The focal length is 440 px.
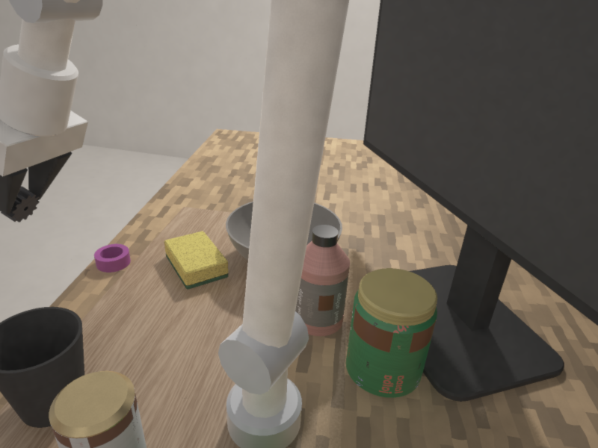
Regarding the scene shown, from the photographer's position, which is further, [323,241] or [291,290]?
[323,241]

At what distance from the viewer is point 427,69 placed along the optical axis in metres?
0.557

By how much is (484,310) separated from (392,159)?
0.257m

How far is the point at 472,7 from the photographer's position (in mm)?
468

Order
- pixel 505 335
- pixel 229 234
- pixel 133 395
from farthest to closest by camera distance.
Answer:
pixel 229 234, pixel 505 335, pixel 133 395

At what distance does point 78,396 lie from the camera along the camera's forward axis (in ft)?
0.963

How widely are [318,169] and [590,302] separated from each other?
0.274m

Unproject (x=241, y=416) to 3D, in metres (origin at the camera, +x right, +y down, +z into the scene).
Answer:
(-0.053, 0.175, 0.398)

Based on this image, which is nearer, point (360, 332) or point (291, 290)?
point (291, 290)

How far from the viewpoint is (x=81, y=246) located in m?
2.328

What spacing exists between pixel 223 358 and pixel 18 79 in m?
0.323

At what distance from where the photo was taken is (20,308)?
1893mm

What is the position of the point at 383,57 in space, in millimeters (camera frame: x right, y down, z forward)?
(127, -250, 659)

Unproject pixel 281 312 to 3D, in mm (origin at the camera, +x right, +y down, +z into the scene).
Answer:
(-13, 68, 336)

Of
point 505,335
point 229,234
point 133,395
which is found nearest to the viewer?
point 133,395

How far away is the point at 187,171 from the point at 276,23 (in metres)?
0.779

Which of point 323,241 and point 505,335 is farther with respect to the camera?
point 505,335

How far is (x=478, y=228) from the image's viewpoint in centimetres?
50.1

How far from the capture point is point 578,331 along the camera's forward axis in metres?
0.570

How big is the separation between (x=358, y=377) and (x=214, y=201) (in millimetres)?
494

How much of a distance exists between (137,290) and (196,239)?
117 mm

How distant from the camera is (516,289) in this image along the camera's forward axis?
2.113 feet

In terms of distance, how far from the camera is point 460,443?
423 mm
